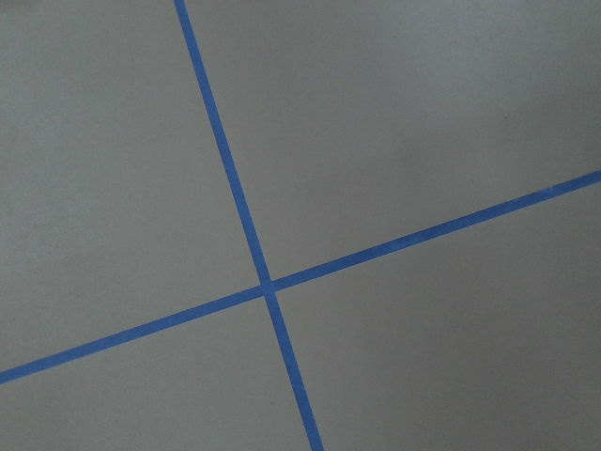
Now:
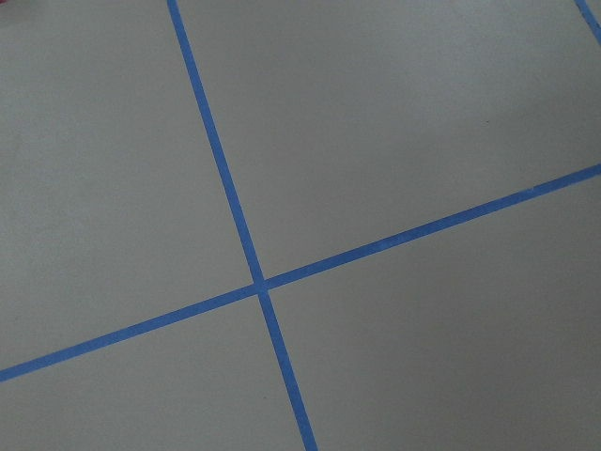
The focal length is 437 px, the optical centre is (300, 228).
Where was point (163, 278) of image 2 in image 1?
[167, 278]
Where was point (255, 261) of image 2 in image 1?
[263, 261]
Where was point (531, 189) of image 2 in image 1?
[551, 188]
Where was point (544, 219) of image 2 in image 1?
[563, 220]
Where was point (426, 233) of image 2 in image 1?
[441, 234]
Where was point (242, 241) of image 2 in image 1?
[249, 240]
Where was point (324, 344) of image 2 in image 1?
[334, 348]
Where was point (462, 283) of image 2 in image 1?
[477, 286]
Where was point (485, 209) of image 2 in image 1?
[502, 209]
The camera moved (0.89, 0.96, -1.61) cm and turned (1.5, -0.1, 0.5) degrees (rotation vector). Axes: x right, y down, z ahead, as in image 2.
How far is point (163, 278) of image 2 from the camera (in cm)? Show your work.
In image 1: (167, 278)
Lens distortion: small
With the camera's turn undone = (167, 278) rotated by (-1.5, 0.1, -0.5) degrees = (168, 291)
Shift in y = 291 − 278 = 13 px
Pixels from centre = 291 − 228 = 63 px
Depth = (focal length × move down − pixels from centre × move ahead) / shift = (437 × 0.96 − 63 × (-1.61)) / 13 = (419.52 − (-101.43)) / 13 = 520.95 / 13 = 40.1 cm
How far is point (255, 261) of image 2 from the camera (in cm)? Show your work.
In image 1: (263, 261)
Lens distortion: small
With the camera's turn undone = (263, 261) rotated by (-1.5, 0.1, -0.5) degrees = (264, 273)
Shift in y = 273 − 261 = 12 px
Pixels from centre = 273 − 228 = 45 px
Depth = (focal length × move down − pixels from centre × move ahead) / shift = (437 × 0.96 − 45 × (-1.61)) / 12 = (419.52 − (-72.45)) / 12 = 491.97 / 12 = 41.0 cm
